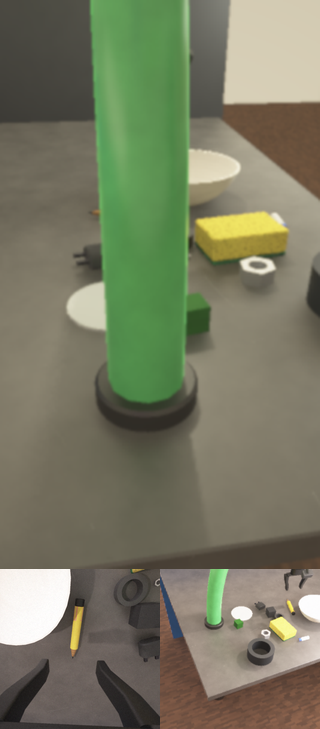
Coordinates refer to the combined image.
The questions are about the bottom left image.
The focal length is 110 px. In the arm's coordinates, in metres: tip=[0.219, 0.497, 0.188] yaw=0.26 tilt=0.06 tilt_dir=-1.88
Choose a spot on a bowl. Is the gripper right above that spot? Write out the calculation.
Bowl: pixel (15, 602)
Where the gripper would land: (74, 641)
Offset right in the image ≈ -0.116 m
Offset up in the image ≈ 0.068 m
Image right, in the arm's axes = (cos(yaw), sin(yaw)) = (cos(0.26), sin(0.26)) = (0.966, 0.257)
Image up, in the arm's axes = (-sin(yaw), cos(yaw)) = (-0.257, 0.966)
Move = offset right × image right + offset up × image up = -0.116 × (0.966, 0.257) + 0.068 × (-0.257, 0.966) = (-0.130, 0.036) m
Goal = tip + move = (0.219, 0.497) + (-0.130, 0.036) = (0.089, 0.533) m
Length of the move = √((-0.130)² + 0.036²) = 0.135 m
Lined up (within 0.02 m)? 0.135 ≥ 0.02, so no
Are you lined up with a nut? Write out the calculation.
Nut: pixel (159, 583)
Where the gripper would land: (74, 641)
Offset right in the image ≈ 0.136 m
Offset up in the image ≈ 0.103 m
Image right, in the arm's axes = (cos(yaw), sin(yaw)) = (cos(0.26), sin(0.26)) = (0.966, 0.257)
Image up, in the arm's axes = (-sin(yaw), cos(yaw)) = (-0.257, 0.966)
Move = offset right × image right + offset up × image up = 0.136 × (0.966, 0.257) + 0.103 × (-0.257, 0.966) = (0.105, 0.134) m
Goal = tip + move = (0.219, 0.497) + (0.105, 0.134) = (0.324, 0.631) m
Length of the move = √(0.105² + 0.134²) = 0.170 m
Lined up (within 0.02 m)? 0.170 ≥ 0.02, so no
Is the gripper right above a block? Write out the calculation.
Block: pixel (147, 615)
Where the gripper would land: (74, 641)
Offset right in the image ≈ 0.113 m
Offset up in the image ≈ 0.057 m
Image right, in the arm's axes = (cos(yaw), sin(yaw)) = (cos(0.26), sin(0.26)) = (0.966, 0.257)
Image up, in the arm's axes = (-sin(yaw), cos(yaw)) = (-0.257, 0.966)
Move = offset right × image right + offset up × image up = 0.113 × (0.966, 0.257) + 0.057 × (-0.257, 0.966) = (0.095, 0.084) m
Goal = tip + move = (0.219, 0.497) + (0.095, 0.084) = (0.314, 0.581) m
Length of the move = √(0.095² + 0.084²) = 0.127 m
Lined up (within 0.02 m)? 0.127 ≥ 0.02, so no
